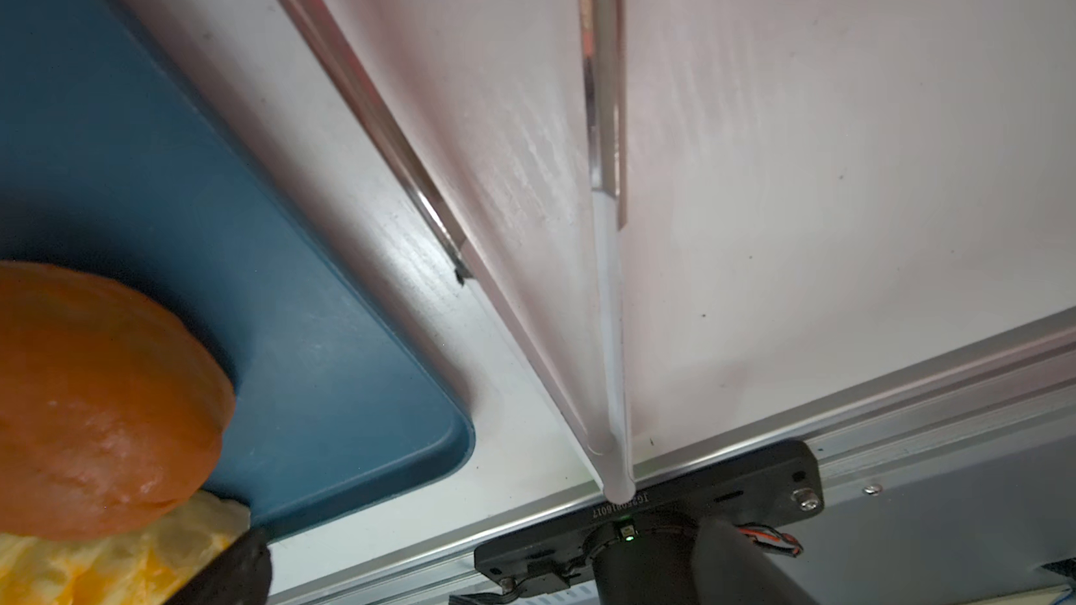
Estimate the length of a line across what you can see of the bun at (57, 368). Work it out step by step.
Real size ≈ 7.7 cm
Edges: (31, 536), (73, 271)
Size in the image = √((73 - 31)² + (536 - 271)²) = 268 px
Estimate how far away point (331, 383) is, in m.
0.179
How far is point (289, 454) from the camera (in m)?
0.207
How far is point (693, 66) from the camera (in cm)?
11.5
